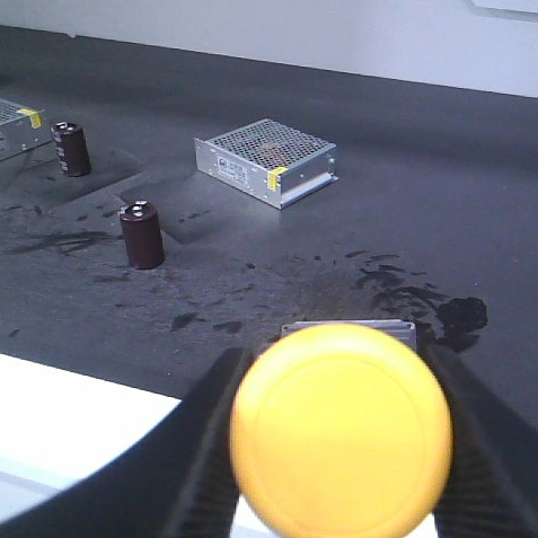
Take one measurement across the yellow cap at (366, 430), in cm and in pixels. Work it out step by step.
True span ~ 3.7 cm
Opposite edges: (230, 430), (451, 430)
Span in pixels = 451 - 230 = 221 px
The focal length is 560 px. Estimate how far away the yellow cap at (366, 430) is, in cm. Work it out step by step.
Depth = focal length * true span / span in pixels = 560 * 3.7 / 221 = 9.4 cm
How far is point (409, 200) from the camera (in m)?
0.603
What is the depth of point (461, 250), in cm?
52.7
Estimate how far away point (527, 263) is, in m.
0.517
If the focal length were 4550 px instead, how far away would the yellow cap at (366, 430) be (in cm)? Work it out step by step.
Depth = focal length * true span / span in pixels = 4550 * 3.7 / 221 = 76.2 cm
